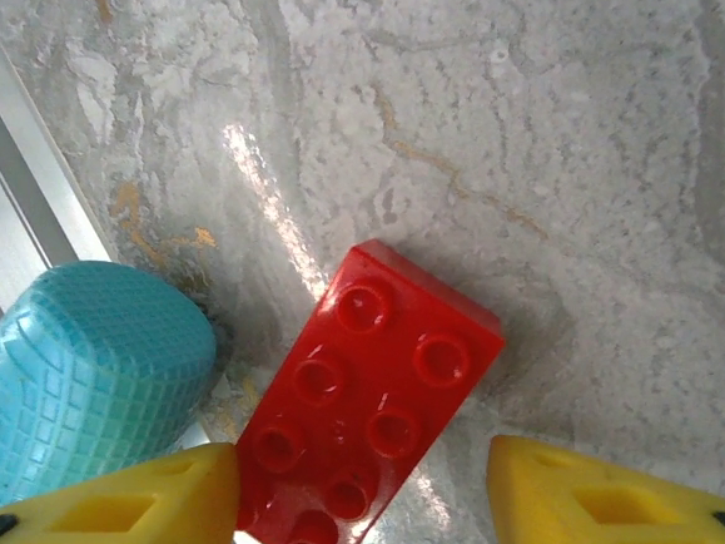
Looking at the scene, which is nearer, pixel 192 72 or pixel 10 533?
pixel 10 533

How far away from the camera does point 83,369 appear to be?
0.081 meters

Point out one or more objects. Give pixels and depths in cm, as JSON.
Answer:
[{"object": "red brick", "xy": [371, 391], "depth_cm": 8.7}, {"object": "table", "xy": [521, 127], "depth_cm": 9.5}]

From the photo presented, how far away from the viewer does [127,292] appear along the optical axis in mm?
96

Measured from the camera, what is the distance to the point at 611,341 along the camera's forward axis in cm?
9.7

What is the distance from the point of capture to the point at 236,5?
0.342 feet

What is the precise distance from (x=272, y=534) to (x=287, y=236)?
61mm

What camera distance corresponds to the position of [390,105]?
10.0 cm

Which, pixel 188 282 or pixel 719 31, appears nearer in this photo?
pixel 719 31

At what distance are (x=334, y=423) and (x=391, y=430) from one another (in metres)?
0.010

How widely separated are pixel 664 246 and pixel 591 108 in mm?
30

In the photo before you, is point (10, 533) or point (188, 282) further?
point (188, 282)

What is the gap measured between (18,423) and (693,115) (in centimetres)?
13.1

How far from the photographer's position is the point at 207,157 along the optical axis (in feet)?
0.362

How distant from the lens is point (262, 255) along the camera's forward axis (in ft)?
0.363

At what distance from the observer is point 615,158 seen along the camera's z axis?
0.093 metres

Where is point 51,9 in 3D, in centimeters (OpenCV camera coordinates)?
(-7.3, -6.2, 11.4)

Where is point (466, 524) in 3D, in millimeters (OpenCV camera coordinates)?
(23, 57, 109)
